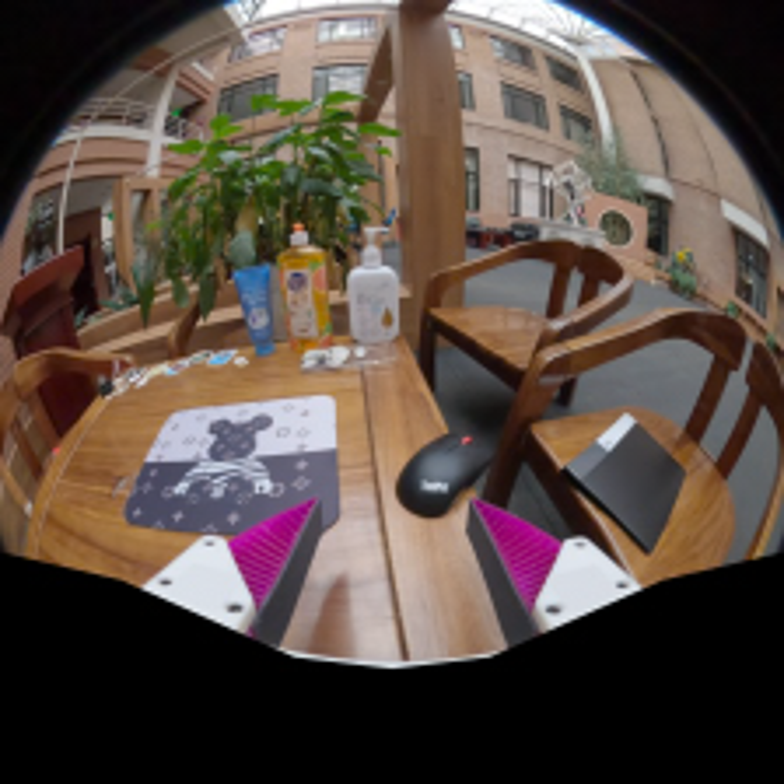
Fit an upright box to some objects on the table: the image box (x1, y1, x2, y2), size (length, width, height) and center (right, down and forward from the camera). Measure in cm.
1. black computer mouse: [396, 434, 494, 518], [9.3, 4.8, 2.9], [4.7, 7.2, 25.9] cm

